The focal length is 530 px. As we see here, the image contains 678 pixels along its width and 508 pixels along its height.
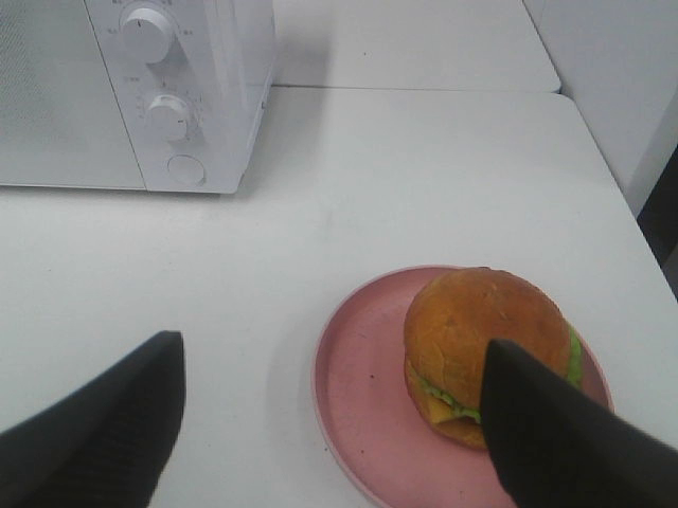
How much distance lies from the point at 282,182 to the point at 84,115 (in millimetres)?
196

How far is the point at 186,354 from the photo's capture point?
0.426 m

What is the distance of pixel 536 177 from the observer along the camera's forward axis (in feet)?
1.881

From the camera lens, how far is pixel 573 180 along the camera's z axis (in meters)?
0.570

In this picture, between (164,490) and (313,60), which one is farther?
(313,60)

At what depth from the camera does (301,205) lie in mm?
542

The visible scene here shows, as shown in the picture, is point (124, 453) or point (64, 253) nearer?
point (124, 453)

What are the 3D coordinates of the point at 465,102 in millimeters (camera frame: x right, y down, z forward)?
(159, -168, 672)

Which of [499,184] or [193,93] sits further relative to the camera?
[499,184]

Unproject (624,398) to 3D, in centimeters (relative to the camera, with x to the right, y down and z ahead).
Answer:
(21.2, 12.2, 39.9)

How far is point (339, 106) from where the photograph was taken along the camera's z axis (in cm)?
66.6

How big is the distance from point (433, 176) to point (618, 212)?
7.31 inches

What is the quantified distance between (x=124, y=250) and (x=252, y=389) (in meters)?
0.198

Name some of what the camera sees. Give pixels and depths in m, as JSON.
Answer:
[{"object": "pink plate", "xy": [360, 414], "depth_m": 0.377}]

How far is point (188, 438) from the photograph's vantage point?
1.248 feet

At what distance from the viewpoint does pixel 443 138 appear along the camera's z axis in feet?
2.039

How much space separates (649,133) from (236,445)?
0.473 m

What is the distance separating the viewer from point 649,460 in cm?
7.5
